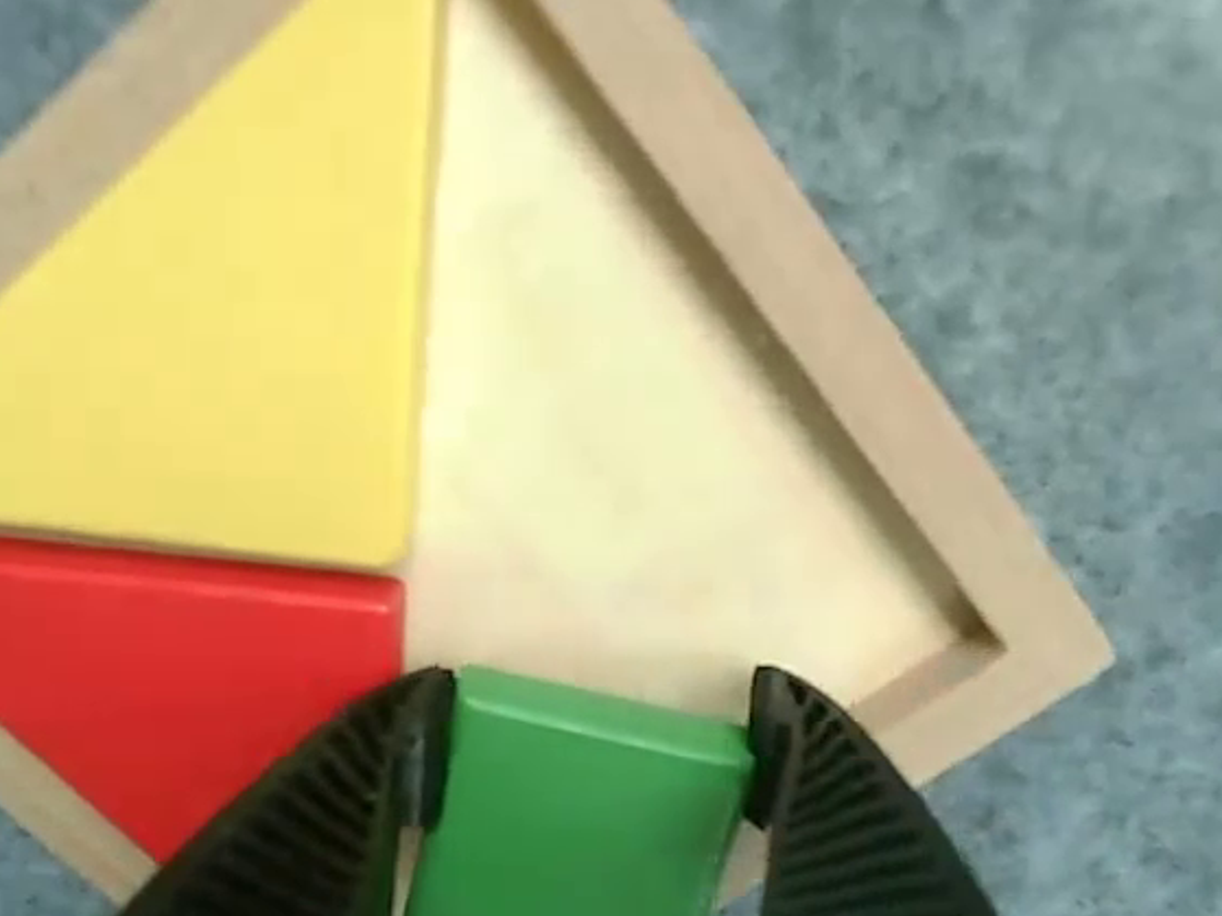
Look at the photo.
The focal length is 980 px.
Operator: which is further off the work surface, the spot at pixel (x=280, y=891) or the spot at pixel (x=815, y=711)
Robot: The spot at pixel (x=280, y=891).
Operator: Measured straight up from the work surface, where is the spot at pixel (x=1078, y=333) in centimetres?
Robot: 0.0 cm.
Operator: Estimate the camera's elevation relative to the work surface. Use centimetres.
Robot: 11.3 cm.
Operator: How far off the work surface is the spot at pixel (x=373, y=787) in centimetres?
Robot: 2.8 cm.
